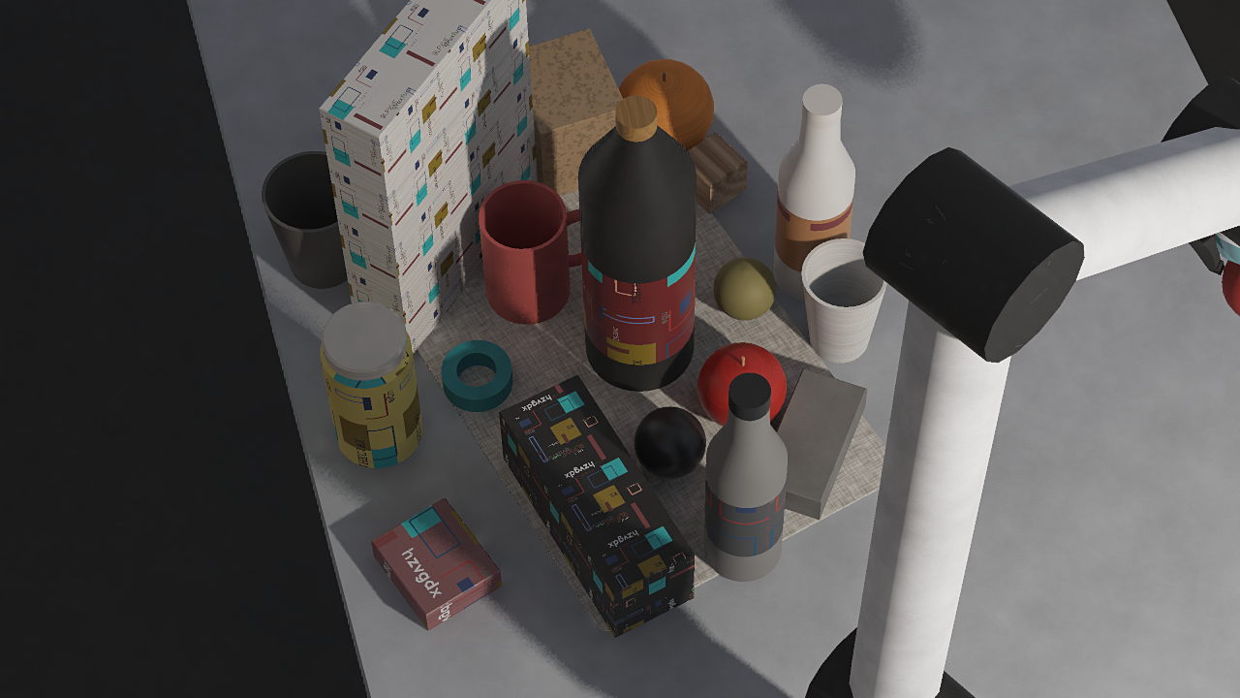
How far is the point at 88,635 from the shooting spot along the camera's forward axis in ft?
9.475

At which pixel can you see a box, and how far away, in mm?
(436,563), 2201 mm

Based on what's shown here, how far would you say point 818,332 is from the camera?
229.2 centimetres

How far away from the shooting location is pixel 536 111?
234.6 cm

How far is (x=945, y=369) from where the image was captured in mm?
1570

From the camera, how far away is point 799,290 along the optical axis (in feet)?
7.697

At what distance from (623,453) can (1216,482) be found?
470 millimetres

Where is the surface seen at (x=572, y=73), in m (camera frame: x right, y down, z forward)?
(-0.039, -0.226, 2.367)

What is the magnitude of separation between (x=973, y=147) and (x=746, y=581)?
1.512 ft

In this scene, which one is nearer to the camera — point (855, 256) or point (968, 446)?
point (968, 446)

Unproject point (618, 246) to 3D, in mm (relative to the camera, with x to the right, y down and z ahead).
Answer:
(-1, -76, 2141)

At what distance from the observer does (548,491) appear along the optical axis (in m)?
2.179

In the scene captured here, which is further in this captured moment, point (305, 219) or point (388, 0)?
point (388, 0)

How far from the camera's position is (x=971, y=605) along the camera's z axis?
7.234 feet

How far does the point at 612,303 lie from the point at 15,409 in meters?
1.040

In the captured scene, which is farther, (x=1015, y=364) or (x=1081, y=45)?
(x=1081, y=45)

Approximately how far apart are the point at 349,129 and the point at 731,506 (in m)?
0.393

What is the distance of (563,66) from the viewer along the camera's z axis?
2371mm
